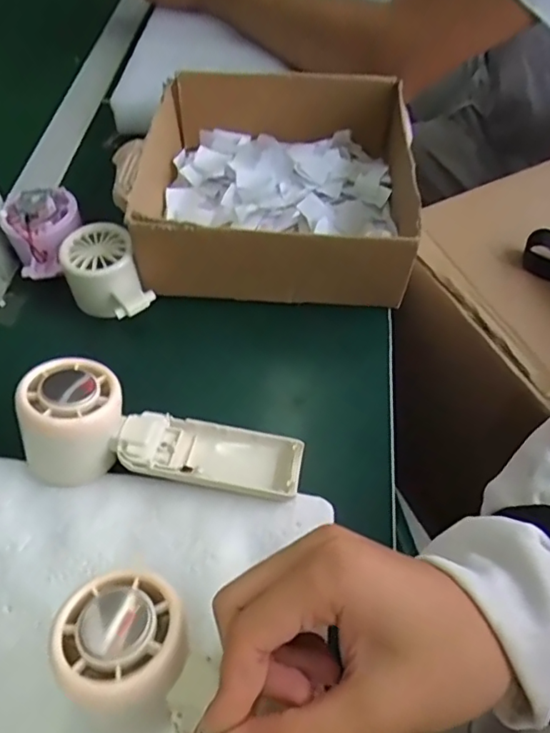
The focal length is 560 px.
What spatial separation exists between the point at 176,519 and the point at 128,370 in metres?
0.169

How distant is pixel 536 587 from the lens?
22.7 cm

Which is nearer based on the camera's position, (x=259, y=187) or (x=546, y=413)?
(x=546, y=413)

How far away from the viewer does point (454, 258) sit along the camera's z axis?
46.5cm

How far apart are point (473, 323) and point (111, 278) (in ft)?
0.898

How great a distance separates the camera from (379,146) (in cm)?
51.4

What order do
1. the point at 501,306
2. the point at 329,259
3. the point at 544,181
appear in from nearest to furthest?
1. the point at 329,259
2. the point at 501,306
3. the point at 544,181

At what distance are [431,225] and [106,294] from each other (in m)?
0.278

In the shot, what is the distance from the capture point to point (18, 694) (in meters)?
0.271

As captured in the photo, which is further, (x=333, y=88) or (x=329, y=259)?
(x=333, y=88)

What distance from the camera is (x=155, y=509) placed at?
32.7 cm

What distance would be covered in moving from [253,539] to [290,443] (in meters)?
0.062

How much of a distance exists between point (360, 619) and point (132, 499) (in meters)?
0.170

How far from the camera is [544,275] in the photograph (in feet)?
1.502

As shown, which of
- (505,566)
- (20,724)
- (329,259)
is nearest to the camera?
(505,566)

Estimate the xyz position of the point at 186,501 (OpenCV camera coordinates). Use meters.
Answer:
(-0.052, 0.080, 0.327)

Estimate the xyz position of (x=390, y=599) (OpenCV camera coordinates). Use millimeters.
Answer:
(44, 88, 210)

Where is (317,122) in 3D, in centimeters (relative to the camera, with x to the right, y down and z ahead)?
(4.0, -22.7, 51.8)

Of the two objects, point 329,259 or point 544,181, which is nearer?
point 329,259

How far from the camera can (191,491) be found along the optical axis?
12.92 inches

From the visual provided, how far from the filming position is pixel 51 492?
0.330 m

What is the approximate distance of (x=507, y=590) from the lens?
0.226 metres

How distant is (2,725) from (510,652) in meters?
0.233
